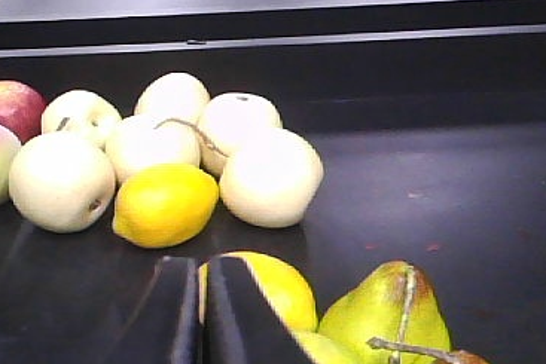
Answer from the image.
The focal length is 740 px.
- Which half of the picture (left or right) would you mask so that the apple disappears?
- Left.
- Does the right side of the frame lie nearer to the apple than the left side does?
- No.
